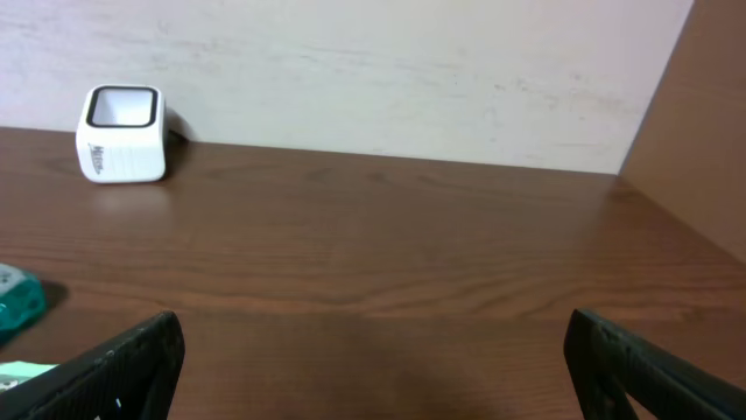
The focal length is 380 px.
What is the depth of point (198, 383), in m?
0.252
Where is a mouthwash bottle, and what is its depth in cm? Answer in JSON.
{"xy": [18, 295], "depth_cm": 25.9}
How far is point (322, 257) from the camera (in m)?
0.386
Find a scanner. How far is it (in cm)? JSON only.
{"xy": [120, 133], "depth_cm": 42.9}
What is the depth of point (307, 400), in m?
0.252
